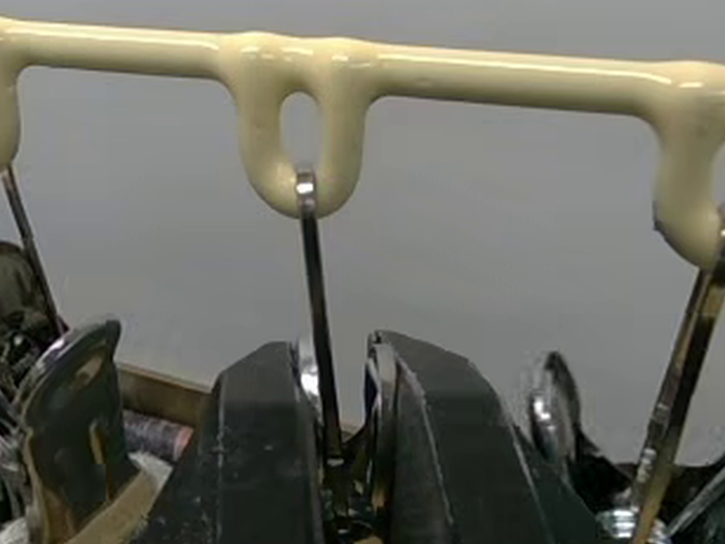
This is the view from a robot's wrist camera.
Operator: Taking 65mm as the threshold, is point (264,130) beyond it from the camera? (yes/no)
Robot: yes
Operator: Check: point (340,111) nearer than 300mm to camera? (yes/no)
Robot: yes
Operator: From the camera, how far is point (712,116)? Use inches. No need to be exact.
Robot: 4in
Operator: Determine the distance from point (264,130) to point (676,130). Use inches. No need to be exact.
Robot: 2in
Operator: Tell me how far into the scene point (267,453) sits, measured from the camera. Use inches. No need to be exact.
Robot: 3in
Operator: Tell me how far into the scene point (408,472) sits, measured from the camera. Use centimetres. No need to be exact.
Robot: 8cm
